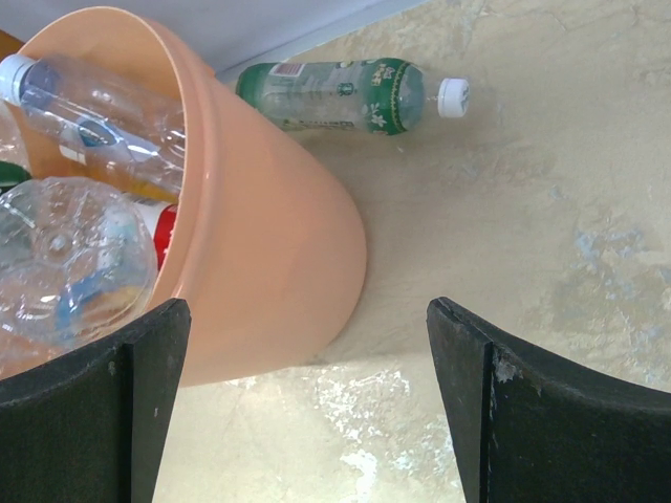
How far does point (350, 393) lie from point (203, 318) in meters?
0.22

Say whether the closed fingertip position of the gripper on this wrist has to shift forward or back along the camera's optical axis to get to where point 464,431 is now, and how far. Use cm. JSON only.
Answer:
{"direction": "back", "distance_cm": 3.2}

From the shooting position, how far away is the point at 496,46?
1.312 ft

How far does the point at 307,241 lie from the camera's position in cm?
30.5

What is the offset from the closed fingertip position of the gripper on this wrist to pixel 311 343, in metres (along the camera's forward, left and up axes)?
(0.227, 0.011, -0.059)

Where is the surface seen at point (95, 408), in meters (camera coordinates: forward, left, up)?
(0.082, 0.045, -0.030)

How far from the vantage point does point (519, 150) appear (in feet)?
1.24

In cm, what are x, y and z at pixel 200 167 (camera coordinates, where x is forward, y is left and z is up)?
(20.4, 6.2, 3.8)

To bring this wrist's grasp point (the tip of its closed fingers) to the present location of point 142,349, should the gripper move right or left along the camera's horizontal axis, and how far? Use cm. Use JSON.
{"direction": "left", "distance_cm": 3.7}

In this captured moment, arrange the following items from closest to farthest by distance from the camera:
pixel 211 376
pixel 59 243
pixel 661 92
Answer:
pixel 59 243 → pixel 211 376 → pixel 661 92

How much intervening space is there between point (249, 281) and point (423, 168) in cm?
22.4

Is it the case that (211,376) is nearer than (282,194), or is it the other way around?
(282,194)

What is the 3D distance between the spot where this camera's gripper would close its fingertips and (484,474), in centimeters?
7.1

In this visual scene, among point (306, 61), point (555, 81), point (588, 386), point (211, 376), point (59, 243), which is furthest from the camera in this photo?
point (306, 61)

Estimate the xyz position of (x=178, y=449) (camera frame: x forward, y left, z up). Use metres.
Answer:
(0.479, 0.171, -0.215)

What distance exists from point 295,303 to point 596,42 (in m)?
0.31

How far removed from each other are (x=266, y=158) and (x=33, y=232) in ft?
0.45

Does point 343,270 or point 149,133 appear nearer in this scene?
point 149,133

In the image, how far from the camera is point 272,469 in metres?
0.42

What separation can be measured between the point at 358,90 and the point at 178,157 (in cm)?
14.9

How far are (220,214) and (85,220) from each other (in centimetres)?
6.5

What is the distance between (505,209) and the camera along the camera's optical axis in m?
0.37

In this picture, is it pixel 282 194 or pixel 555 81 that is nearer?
pixel 282 194

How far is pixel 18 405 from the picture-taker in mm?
61

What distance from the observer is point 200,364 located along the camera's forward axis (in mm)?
260

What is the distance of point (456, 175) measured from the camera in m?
0.40

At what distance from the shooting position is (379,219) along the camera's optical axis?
0.42 m
